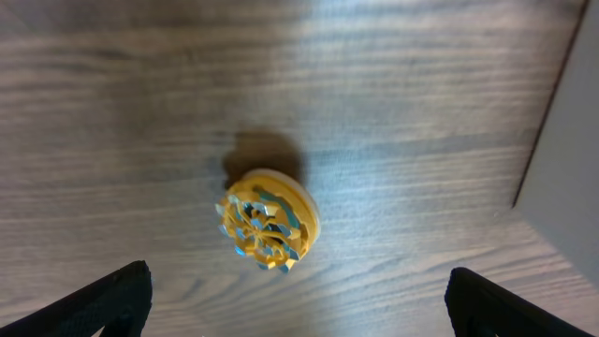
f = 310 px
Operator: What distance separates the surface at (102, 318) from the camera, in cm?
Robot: 7.3
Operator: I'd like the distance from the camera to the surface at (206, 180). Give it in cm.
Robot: 17.2
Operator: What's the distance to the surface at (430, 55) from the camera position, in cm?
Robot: 14.3
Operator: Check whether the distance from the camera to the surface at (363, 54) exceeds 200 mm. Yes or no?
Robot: no
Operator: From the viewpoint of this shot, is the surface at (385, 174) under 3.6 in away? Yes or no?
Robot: no
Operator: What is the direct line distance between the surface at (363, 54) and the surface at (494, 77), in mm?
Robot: 69
